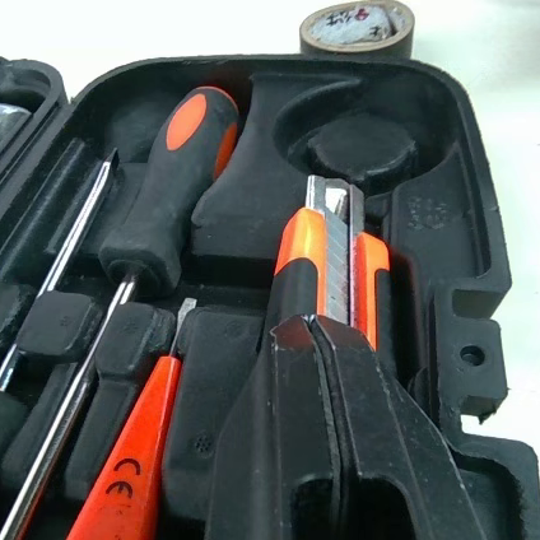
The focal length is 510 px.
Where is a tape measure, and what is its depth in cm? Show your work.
Pixel: (376, 26)
Opposite edges: (302, 25), (413, 29)
Size in the image = sqrt((413 - 302)**2 + (29 - 25)**2) = 111 px
True size ~ 4.9 cm
Depth = focal length * true size / size in the image = 510 * 4.9 / 111 = 22.5 cm
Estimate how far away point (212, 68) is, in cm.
18.8
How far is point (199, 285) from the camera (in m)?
0.151
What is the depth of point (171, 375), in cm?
11.9
